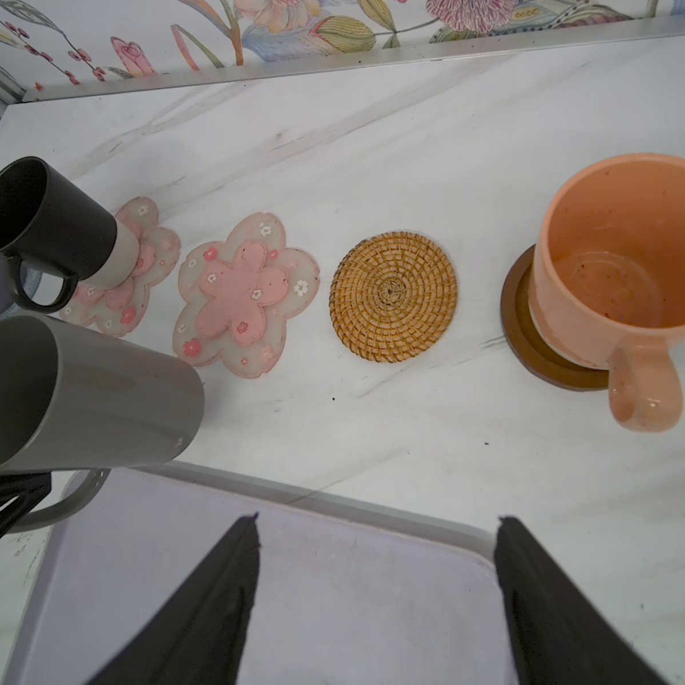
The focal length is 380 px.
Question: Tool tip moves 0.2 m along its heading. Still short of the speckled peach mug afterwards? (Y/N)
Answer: N.

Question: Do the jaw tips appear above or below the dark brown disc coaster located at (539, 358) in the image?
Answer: Below.

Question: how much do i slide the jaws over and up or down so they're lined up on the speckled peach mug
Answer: Right: 0.167 m, up: 0.025 m.

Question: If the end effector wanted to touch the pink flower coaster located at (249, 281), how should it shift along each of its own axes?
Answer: Left: 0.122 m, down: 0.036 m, forward: 0.278 m.

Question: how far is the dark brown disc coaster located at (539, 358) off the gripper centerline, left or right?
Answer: Right: 0.111 m.

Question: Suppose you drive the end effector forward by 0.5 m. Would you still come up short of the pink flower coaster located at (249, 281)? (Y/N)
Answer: N.

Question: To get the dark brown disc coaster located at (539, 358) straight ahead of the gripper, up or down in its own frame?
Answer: Down.

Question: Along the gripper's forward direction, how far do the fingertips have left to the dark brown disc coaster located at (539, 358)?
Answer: 0.166 m.

